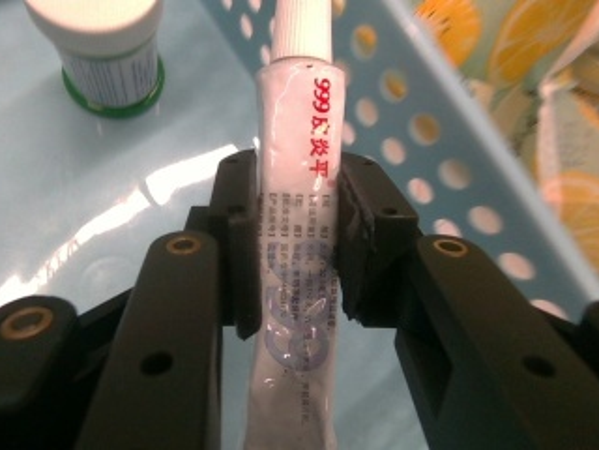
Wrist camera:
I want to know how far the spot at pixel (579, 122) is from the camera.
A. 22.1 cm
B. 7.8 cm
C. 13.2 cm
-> A
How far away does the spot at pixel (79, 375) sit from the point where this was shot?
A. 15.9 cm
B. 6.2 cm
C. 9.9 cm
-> B
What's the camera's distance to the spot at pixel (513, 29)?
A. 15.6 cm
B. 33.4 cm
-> A
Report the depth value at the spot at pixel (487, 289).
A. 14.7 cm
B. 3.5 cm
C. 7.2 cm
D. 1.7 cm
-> C
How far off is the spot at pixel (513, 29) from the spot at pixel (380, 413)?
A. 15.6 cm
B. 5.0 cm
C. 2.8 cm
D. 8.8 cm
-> A
